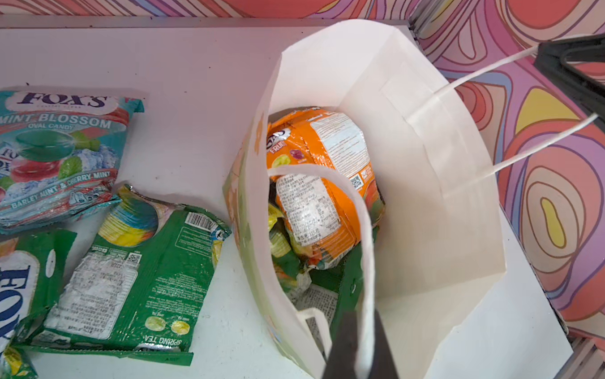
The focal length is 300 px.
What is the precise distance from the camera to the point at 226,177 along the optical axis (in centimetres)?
42.8

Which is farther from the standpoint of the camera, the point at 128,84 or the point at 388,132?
the point at 128,84

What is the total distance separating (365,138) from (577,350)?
0.592 meters

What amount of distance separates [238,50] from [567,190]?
632 millimetres

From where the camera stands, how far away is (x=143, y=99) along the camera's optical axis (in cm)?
43.6

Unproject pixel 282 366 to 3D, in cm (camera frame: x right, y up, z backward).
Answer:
(-1.8, -19.2, -38.2)

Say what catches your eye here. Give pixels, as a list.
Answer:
- paper bag (432,198)

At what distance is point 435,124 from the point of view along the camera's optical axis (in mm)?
241

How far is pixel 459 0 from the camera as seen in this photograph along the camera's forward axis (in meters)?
0.582

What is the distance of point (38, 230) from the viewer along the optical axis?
1.180ft

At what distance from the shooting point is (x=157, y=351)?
335 mm

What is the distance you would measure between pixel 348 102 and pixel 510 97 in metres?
0.460

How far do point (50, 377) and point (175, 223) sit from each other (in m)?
0.158

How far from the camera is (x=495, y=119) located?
1.899 feet

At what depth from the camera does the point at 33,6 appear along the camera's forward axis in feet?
1.455

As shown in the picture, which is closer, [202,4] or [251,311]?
[251,311]

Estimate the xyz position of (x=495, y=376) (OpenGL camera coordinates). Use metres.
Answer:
(0.299, -0.269, -0.447)

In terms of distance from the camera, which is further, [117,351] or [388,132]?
[117,351]
